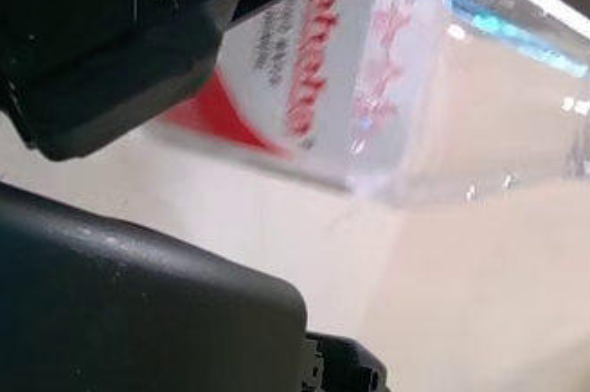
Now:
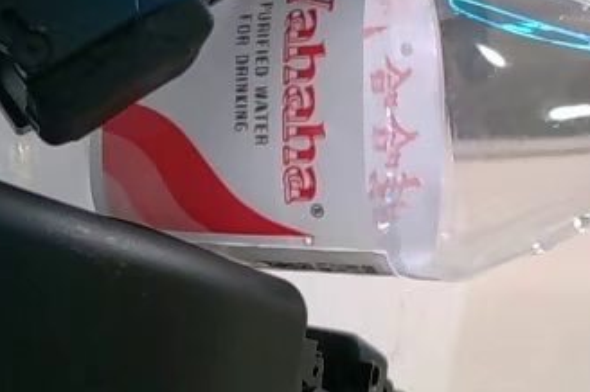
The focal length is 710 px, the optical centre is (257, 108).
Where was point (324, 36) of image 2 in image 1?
[340, 10]
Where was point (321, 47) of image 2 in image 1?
[335, 18]
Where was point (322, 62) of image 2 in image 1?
[335, 30]
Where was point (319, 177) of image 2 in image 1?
[314, 119]
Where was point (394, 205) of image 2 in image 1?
[368, 150]
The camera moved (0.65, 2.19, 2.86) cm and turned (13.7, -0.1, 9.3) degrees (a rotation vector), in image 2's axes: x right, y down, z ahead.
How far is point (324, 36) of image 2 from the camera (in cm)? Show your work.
In image 1: (340, 10)
Lens distortion: small
With the camera's turn undone = (340, 10) rotated by (-13.7, 0.1, -9.3) degrees = (338, 168)
Disparity in y = 168 - 36 = 132 px
Pixels from centre = 168 - 108 = 60 px
Depth = (focal length · move down - pixels from centre · move ahead) / disparity = (710 · 2.19 - 60 · 2.86) / 132 = (1554.9 - 171.6) / 132 = 1383.3 / 132 = 10.5 cm
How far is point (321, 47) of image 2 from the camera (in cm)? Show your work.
In image 1: (335, 18)
Lens distortion: small
With the camera's turn undone = (335, 18) rotated by (-13.7, 0.1, -9.3) degrees = (334, 176)
Disparity in y = 176 - 47 = 129 px
Pixels from centre = 176 - 108 = 68 px
Depth = (focal length · move down - pixels from centre · move ahead) / disparity = (710 · 2.19 - 68 · 2.86) / 129 = (1554.9 - 194.48) / 129 = 1360.42 / 129 = 10.5 cm
